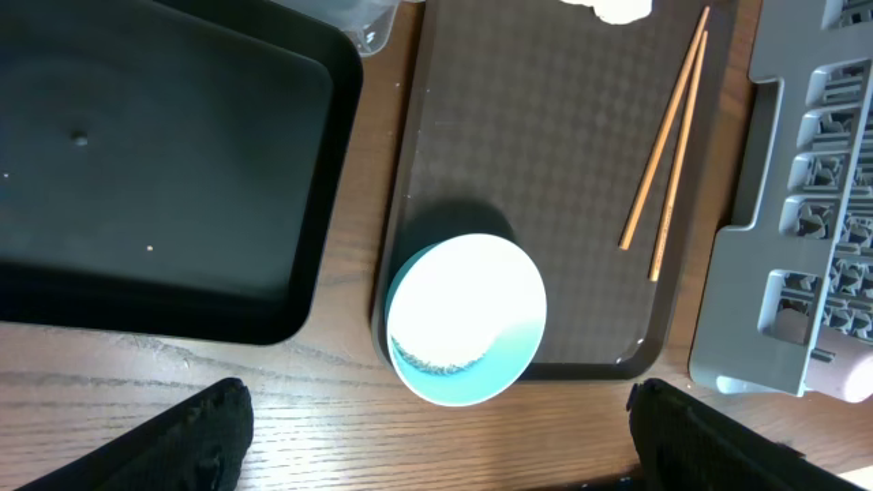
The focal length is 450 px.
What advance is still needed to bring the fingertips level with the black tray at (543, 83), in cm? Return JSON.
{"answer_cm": 30.0}
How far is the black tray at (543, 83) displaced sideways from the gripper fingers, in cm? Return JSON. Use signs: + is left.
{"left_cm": -8.2}
